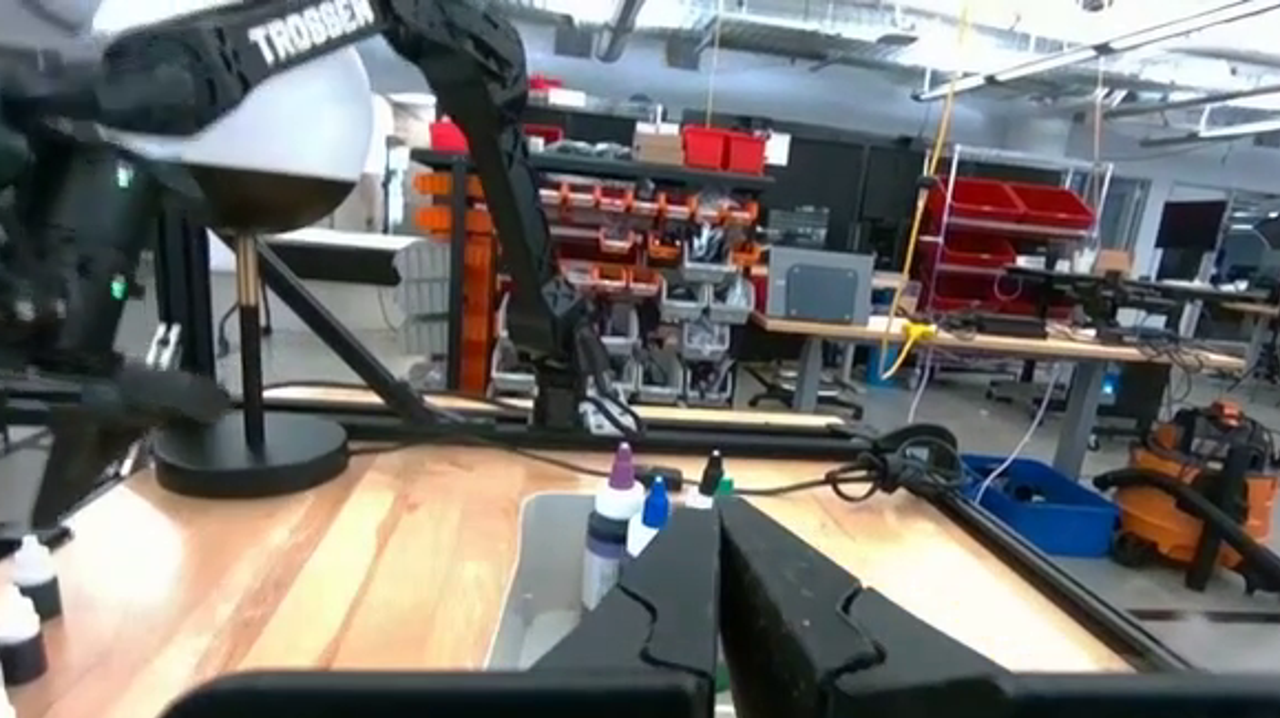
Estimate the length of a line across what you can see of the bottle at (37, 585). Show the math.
Real span ≈ 4.7 cm
Edges: (22, 539), (49, 619)
Apparent span = √((49 − 22)² + (619 − 539)²) = 84 px
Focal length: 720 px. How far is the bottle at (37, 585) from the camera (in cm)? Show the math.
Distance = focal length × real span ÷ apparent span = 720 × 4.7 ÷ 84 = 40.3 cm
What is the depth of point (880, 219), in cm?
375.1
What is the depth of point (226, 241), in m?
0.618
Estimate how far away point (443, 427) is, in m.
0.726
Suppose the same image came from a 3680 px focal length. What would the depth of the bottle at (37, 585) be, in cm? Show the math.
Distance = focal length × real span ÷ apparent span = 3680 × 4.7 ÷ 84 = 205.9 cm
